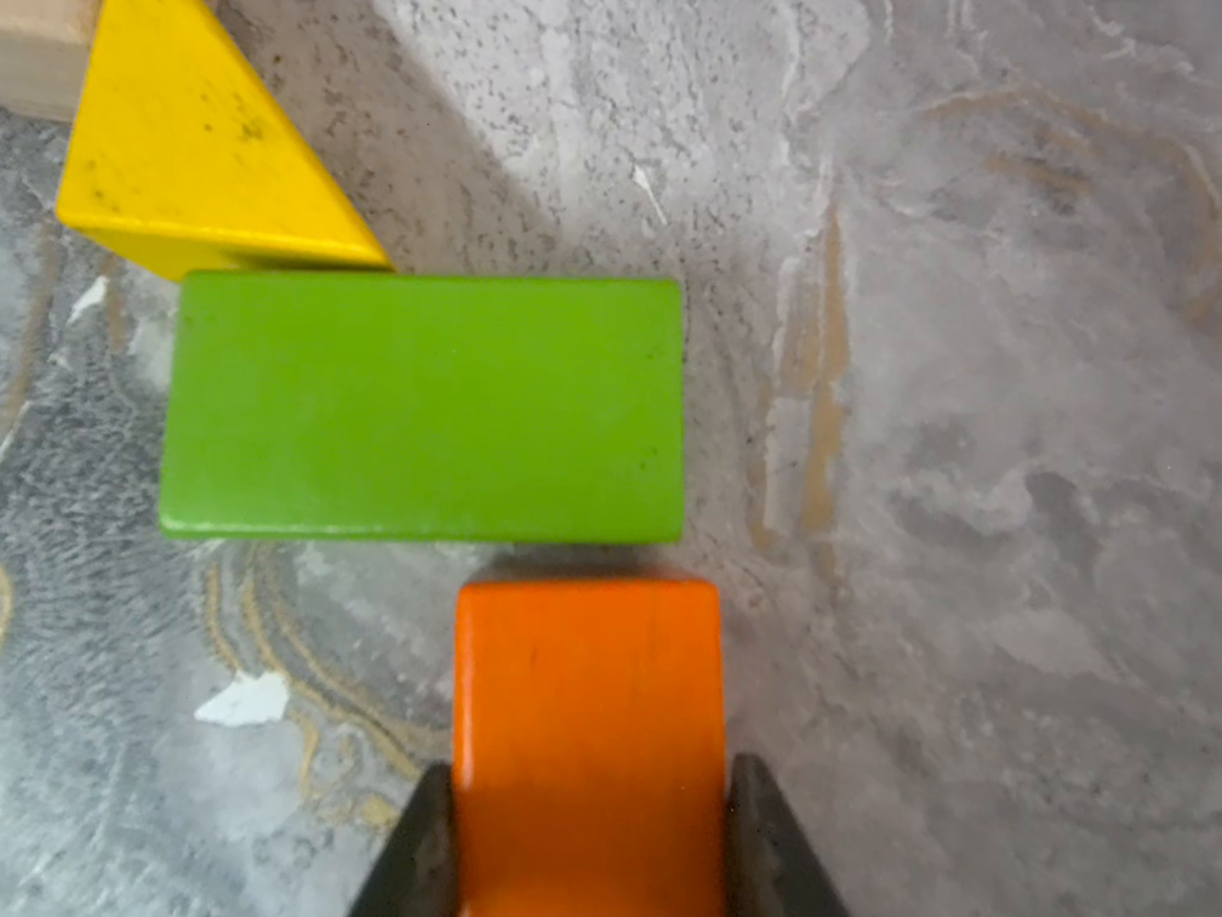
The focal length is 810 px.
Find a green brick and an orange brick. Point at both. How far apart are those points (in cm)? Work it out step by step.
Green brick: pixel (373, 403), depth ~ 9.6 cm
Orange brick: pixel (592, 691), depth ~ 8.7 cm
Gap in the image plane ~ 3.8 cm
Depth gap = 9.6 - 8.7 = 0.9 cm
Total distance = sqrt(gap in the image plane**2 + depth gap**2) = sqrt(3.8**2 + 0.9**2) = 3.9 cm
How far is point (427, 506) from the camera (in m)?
0.094
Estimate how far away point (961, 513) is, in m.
0.123
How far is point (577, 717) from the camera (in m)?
0.086
